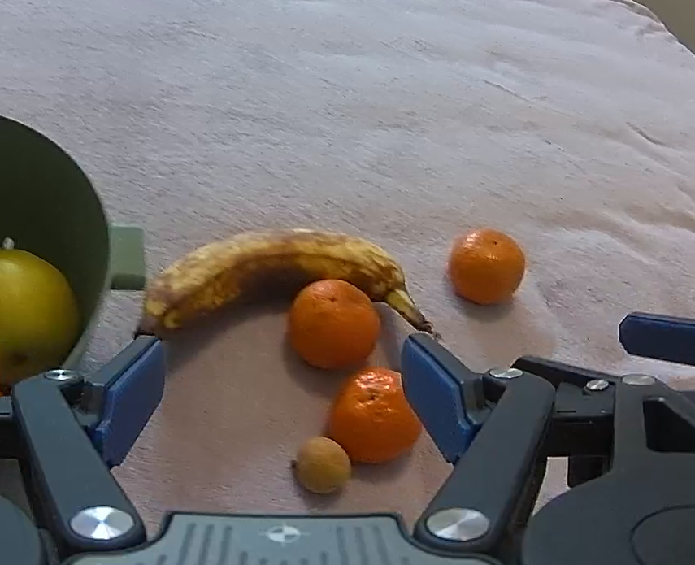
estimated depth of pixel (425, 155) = 18 in
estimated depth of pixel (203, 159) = 15 in
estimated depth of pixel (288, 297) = 13 in
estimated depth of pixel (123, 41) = 18 in
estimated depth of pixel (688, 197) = 22 in
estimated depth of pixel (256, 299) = 13 in
